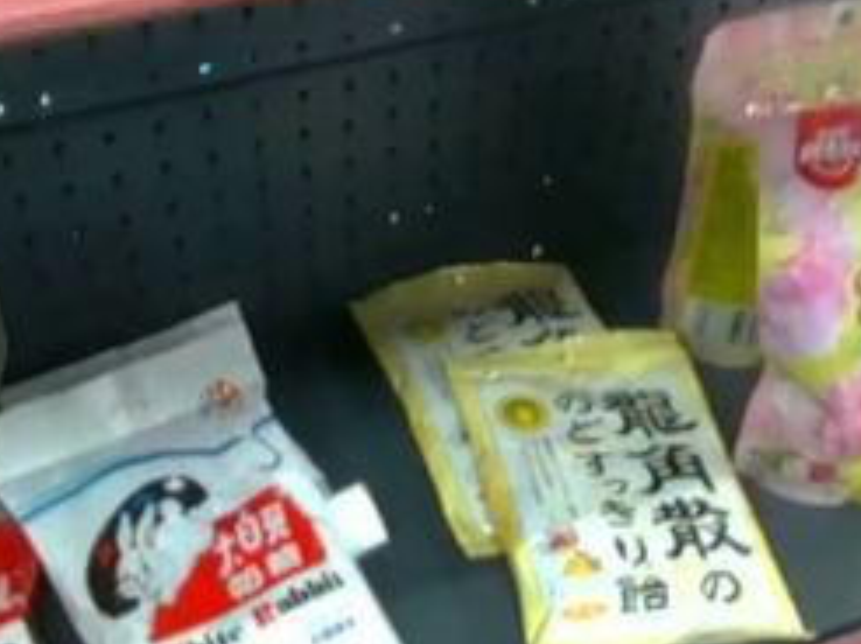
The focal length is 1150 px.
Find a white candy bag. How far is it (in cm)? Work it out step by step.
Pixel: (152, 477)
Edges: (83, 636), (330, 503)
Apparent size = sqrt((330 - 83)^2 + (636 - 503)^2) = 281 px
True size: about 12.4 cm
Depth = focal length * true size / apparent size = 1150 * 12.4 / 281 = 50.7 cm
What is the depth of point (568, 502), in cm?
55.1
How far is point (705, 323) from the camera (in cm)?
63.1
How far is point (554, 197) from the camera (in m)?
0.69
